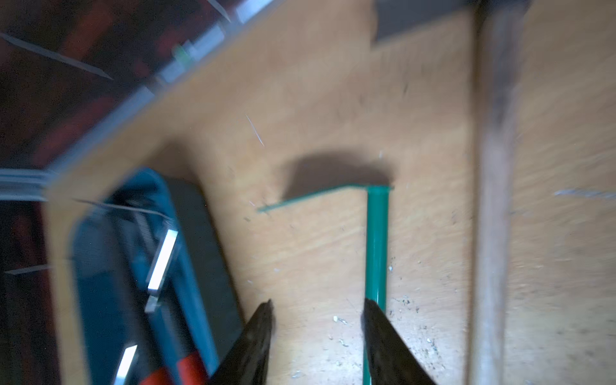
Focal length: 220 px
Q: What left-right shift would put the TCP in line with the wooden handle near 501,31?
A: right 15.8 centimeters
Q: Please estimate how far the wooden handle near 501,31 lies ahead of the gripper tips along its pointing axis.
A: ~15.6 centimeters
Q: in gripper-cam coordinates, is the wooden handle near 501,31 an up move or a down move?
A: up
